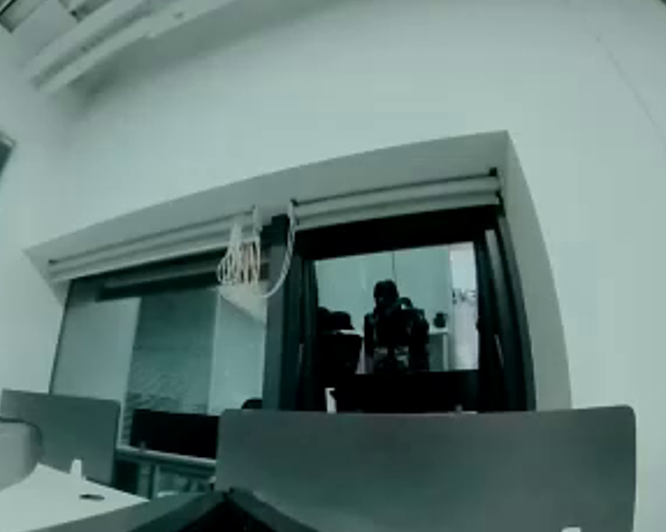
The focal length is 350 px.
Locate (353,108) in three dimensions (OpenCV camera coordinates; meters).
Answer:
(0.086, -0.532, 1.203)

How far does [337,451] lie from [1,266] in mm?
1802

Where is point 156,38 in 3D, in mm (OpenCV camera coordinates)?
(-937, -1392, 1773)

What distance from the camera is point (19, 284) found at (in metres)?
1.347

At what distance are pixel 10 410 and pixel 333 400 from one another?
49.98 inches

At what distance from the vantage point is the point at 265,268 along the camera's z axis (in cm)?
129.9

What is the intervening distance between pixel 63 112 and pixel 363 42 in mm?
1793

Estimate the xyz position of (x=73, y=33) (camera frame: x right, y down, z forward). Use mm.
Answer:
(-1219, -1276, 1368)

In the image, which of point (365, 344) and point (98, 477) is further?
point (365, 344)

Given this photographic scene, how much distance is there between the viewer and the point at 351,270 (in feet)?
4.741

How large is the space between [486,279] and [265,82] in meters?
1.119

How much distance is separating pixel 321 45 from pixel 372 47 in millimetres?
225

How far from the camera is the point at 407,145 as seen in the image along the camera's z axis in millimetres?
1084

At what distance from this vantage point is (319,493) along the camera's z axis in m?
0.585

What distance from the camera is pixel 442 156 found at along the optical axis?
1121mm

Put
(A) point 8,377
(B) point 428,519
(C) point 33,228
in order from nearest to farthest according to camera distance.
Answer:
1. (B) point 428,519
2. (A) point 8,377
3. (C) point 33,228

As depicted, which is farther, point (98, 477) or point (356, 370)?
point (356, 370)

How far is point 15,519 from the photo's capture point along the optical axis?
34.6 centimetres

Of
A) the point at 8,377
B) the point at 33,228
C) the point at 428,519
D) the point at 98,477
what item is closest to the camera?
the point at 428,519

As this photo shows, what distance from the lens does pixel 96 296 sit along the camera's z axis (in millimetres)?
1687

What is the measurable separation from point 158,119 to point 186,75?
12.21 inches

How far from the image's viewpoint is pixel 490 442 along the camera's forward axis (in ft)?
1.828

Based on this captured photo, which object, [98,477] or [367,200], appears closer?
[98,477]
